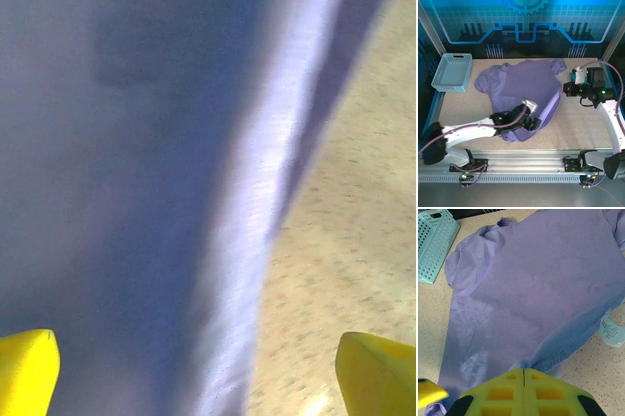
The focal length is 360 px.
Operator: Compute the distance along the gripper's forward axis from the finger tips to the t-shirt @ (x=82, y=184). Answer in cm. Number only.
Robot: 17.3
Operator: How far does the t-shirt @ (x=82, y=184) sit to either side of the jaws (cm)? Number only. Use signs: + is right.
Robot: -8.4
